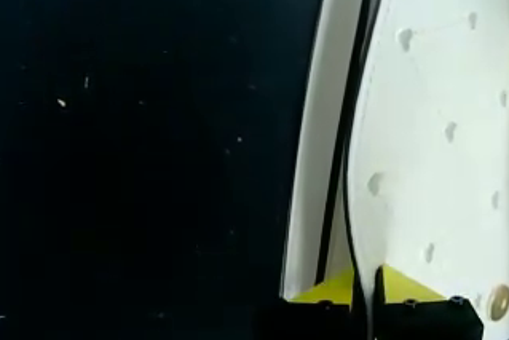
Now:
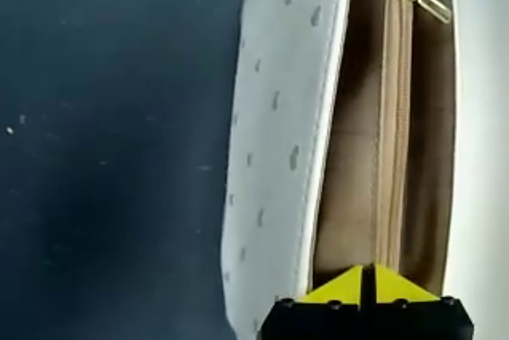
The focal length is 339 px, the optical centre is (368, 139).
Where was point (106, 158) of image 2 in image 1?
[245, 132]
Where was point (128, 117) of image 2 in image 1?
[273, 67]
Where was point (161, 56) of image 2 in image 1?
out of view
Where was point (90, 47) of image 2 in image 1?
out of view
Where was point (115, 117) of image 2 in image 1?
[253, 68]
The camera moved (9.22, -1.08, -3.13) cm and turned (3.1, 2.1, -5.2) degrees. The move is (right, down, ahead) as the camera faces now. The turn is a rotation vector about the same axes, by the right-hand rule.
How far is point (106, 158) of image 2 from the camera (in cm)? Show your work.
In image 1: (245, 132)
Lens distortion: too large to triangulate
Depth ≈ 13.8 cm
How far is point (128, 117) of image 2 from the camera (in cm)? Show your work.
In image 1: (273, 67)
Lens distortion: too large to triangulate
Depth ≈ 14.8 cm
